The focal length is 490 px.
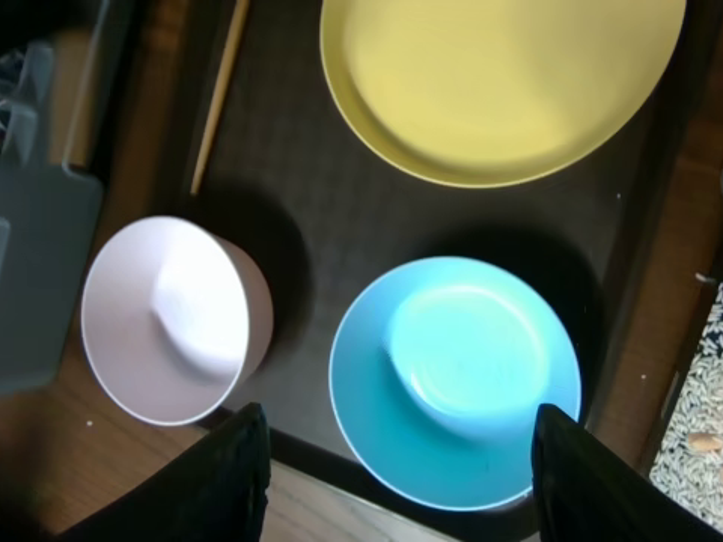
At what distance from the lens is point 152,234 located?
30.0cm

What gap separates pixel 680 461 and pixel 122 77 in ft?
1.384

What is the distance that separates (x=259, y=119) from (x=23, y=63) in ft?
0.445

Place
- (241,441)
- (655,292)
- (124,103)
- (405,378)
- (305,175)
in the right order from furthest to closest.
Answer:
1. (124,103)
2. (305,175)
3. (405,378)
4. (655,292)
5. (241,441)

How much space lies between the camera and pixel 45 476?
391mm

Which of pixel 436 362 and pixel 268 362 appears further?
pixel 268 362

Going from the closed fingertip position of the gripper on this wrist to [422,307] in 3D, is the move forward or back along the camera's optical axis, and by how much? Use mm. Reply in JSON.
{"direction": "forward", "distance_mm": 169}

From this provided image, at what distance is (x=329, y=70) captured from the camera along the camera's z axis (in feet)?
0.912

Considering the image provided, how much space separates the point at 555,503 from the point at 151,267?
0.300 metres

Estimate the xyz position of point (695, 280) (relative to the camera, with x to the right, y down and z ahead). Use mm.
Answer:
(166, 5, 231)

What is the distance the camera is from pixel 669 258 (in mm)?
234

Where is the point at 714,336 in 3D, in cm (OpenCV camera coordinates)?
(17.4, 3.2, 22.8)

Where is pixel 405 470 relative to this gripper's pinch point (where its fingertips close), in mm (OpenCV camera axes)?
(16, 66, 151)

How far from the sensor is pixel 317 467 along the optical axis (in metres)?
0.303

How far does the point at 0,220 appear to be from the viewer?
312 mm

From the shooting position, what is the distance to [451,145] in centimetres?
27.0

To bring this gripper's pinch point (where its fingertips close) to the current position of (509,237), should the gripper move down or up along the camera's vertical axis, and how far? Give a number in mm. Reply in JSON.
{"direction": "up", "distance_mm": 53}

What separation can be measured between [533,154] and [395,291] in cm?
10.3

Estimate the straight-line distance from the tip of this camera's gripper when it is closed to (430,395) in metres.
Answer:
0.182

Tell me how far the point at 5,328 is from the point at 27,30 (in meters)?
0.188

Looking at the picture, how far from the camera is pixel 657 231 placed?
23.6cm

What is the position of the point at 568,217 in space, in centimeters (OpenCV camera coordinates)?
(10.9, -2.8, 25.0)

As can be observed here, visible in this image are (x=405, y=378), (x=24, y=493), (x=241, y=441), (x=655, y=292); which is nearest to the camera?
(x=241, y=441)

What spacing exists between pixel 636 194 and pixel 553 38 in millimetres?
93

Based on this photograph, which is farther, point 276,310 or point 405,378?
point 276,310

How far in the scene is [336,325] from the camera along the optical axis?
0.978ft

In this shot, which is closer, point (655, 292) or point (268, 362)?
point (655, 292)
